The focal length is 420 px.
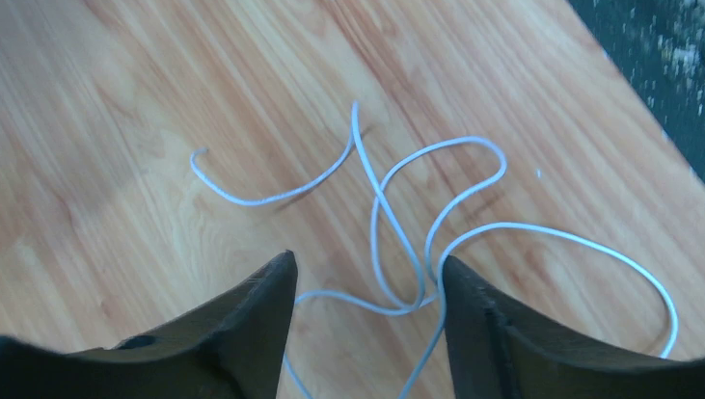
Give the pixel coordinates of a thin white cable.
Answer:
(525,226)

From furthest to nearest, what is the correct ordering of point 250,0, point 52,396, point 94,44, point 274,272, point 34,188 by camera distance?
point 34,188 > point 94,44 > point 250,0 > point 274,272 > point 52,396

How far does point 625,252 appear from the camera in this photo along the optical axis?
13.9 centimetres

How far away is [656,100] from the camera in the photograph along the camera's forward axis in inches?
5.73

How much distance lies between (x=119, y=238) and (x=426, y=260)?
0.163 m

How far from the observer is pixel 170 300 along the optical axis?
8.44 inches

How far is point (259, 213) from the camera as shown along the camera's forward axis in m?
0.191

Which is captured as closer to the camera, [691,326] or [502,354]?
[502,354]

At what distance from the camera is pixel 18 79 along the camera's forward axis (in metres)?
0.240

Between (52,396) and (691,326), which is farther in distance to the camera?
(691,326)

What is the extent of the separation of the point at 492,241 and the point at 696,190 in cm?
6.8

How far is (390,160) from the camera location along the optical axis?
0.548ft

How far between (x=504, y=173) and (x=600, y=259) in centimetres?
4.5

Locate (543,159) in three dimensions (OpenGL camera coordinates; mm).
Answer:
(69, 14, -146)

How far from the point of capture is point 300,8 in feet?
0.577

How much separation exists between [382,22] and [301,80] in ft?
0.134

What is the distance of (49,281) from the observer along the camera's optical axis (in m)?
0.246

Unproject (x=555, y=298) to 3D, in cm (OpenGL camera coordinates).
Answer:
(7.5, -3.6, -14.8)
